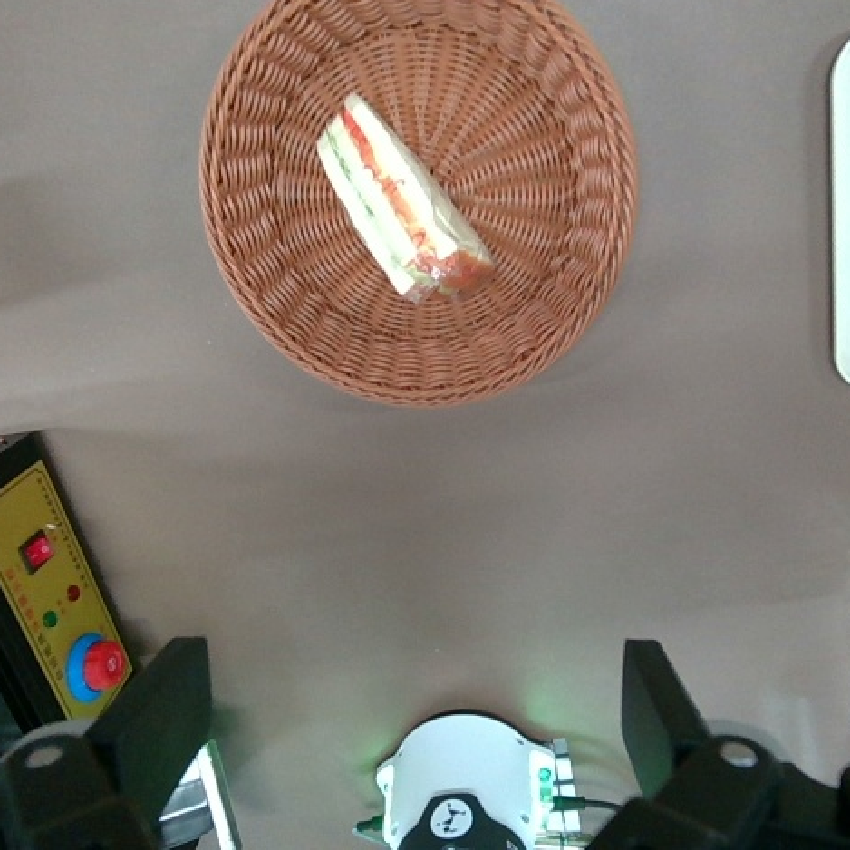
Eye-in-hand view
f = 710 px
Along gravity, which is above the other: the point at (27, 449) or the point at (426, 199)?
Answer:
The point at (426, 199)
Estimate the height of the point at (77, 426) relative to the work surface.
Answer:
0.0 inches
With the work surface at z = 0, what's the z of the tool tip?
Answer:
16.4 inches
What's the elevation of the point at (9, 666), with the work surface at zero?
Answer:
4.8 inches
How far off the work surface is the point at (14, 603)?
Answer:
4.2 inches
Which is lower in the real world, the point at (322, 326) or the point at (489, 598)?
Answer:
The point at (489, 598)
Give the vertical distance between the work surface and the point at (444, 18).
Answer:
0.7 inches
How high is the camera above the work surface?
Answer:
21.5 inches
